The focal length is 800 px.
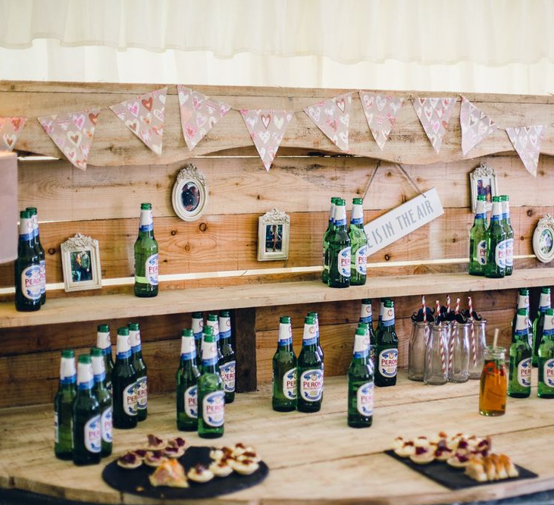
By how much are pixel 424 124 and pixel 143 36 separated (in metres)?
1.02

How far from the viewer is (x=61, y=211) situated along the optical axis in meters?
2.40

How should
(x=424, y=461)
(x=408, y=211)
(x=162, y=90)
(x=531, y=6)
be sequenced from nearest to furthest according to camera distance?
(x=424, y=461) → (x=162, y=90) → (x=408, y=211) → (x=531, y=6)

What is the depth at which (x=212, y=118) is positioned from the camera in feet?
8.04

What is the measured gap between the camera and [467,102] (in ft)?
9.18

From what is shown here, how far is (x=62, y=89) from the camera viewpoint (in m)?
2.28

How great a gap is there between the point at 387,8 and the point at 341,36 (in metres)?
0.24

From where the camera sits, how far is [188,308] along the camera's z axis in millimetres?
2359

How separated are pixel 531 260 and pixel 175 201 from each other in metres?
1.43

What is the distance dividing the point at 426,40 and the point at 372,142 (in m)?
0.81

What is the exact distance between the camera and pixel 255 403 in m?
2.53

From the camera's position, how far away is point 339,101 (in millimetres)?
2617

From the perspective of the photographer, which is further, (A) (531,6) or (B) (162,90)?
(A) (531,6)

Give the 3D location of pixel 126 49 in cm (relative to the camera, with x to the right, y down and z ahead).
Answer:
(-52, -71, 278)

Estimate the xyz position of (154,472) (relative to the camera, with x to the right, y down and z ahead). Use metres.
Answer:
(-0.29, 0.53, 1.90)

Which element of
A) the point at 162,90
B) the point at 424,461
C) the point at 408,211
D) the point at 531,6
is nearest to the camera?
the point at 424,461

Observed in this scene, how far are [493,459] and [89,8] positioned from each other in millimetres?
1889

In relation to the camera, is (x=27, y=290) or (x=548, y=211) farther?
(x=548, y=211)

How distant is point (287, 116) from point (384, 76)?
874mm

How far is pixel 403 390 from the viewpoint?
2675 mm

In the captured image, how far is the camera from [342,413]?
244cm

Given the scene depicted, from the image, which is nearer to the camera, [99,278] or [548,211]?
[99,278]

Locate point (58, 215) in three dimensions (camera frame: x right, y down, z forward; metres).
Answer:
(-0.66, -0.11, 2.39)
